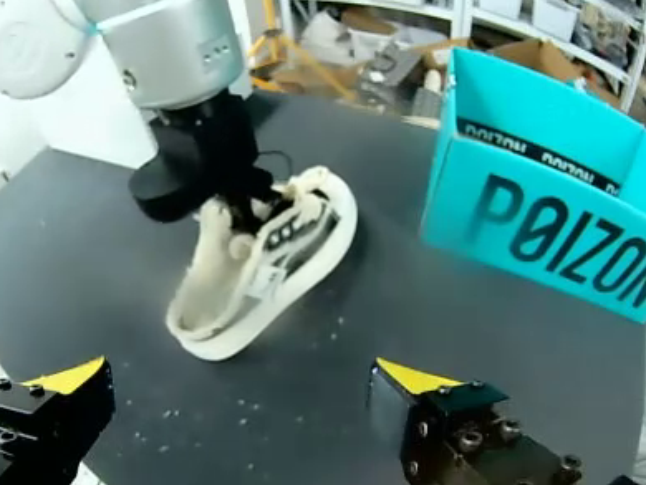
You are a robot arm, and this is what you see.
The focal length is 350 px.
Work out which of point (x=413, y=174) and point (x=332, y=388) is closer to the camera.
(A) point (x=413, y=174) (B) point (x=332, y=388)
(B)
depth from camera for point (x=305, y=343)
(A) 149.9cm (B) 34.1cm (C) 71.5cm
(B)
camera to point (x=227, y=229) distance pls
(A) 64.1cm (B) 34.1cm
(B)
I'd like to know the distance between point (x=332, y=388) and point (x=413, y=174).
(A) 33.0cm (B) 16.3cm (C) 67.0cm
(A)
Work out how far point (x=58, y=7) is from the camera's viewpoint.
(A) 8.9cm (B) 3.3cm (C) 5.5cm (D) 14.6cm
(D)
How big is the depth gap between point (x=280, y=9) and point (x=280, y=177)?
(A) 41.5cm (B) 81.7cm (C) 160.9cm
(C)
